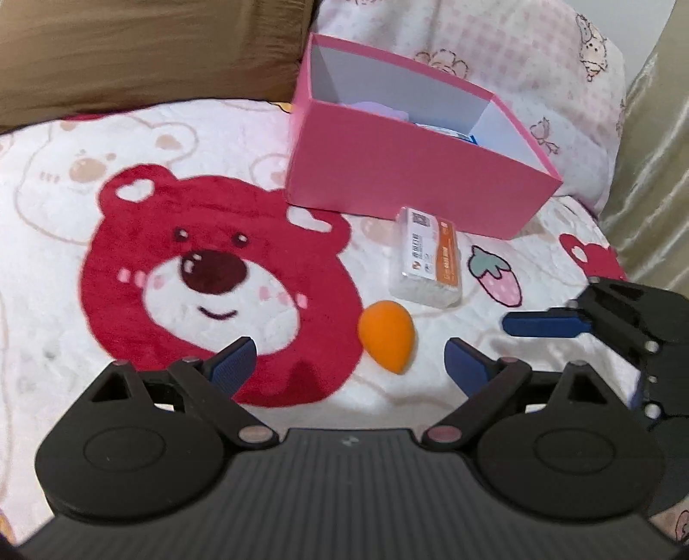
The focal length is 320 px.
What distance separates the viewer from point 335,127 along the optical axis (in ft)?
0.74

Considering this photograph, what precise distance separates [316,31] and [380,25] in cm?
9.6

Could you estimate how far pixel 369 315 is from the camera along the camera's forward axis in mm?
219

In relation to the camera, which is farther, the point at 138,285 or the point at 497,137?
the point at 497,137

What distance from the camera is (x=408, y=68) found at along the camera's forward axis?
0.36 m

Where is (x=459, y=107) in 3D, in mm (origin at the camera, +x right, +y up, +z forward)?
(165, 235, 417)

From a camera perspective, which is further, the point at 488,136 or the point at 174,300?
the point at 488,136

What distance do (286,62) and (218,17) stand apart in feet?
0.37

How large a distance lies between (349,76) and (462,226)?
24.2 centimetres

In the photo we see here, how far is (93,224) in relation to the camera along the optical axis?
0.688 ft

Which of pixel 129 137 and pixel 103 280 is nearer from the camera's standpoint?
pixel 103 280

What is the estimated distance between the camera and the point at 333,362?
0.21 m

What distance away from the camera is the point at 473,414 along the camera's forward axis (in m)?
0.07

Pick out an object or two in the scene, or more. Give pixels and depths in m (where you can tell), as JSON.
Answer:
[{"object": "orange egg-shaped sponge", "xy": [386, 334], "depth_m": 0.208}, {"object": "bear-print bed blanket", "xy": [65, 241]}, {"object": "orange label", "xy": [448, 253], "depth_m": 0.276}, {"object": "pink box", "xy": [409, 181], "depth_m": 0.279}]

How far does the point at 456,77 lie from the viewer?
1.233 feet

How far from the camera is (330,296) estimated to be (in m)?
0.25

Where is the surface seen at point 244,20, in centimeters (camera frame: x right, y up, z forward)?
(-12.7, 30.0, 29.3)

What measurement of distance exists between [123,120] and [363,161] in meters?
0.30
